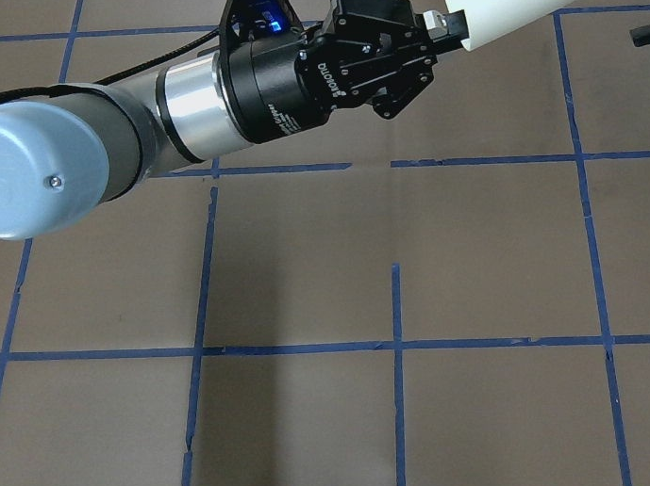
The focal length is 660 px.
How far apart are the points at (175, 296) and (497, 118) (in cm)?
48.3
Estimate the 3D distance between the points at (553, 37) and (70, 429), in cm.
80.8
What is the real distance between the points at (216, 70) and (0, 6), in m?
0.771
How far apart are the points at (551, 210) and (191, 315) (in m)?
0.470
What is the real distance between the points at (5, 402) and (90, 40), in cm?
52.0
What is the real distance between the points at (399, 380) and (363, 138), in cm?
32.3
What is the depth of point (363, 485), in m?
0.722
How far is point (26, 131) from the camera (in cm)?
35.5
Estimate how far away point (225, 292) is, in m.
0.825
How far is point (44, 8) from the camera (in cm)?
103.4
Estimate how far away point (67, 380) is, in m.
0.791
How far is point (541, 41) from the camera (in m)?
0.948
